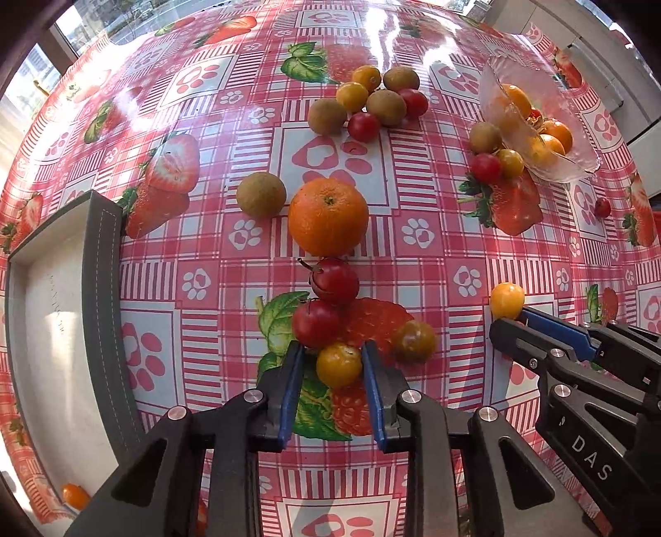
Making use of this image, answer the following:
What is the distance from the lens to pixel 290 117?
0.151 metres

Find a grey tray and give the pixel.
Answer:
(99, 289)

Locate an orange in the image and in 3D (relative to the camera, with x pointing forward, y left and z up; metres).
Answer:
[327, 216], at (0.107, 0.002, 0.028)

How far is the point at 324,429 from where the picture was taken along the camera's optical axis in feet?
0.399

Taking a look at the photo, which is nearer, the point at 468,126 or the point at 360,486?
the point at 360,486

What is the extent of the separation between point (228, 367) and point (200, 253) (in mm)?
68

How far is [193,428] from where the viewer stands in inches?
2.50

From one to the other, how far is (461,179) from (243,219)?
5.60 inches

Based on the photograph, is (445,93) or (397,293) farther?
(445,93)

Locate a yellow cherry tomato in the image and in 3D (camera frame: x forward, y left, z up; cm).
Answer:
(339, 364), at (11.0, -0.3, -3.7)

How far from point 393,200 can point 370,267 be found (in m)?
0.043

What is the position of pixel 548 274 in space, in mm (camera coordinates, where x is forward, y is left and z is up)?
(138, -159, 6)

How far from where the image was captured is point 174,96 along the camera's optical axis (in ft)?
0.511

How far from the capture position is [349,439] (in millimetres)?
121

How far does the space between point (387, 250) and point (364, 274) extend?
19mm

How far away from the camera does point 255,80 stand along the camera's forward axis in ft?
0.517

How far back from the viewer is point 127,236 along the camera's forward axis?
0.135 m

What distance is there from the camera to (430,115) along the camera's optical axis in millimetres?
154

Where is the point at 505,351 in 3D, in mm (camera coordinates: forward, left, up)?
(111, -92, -37)
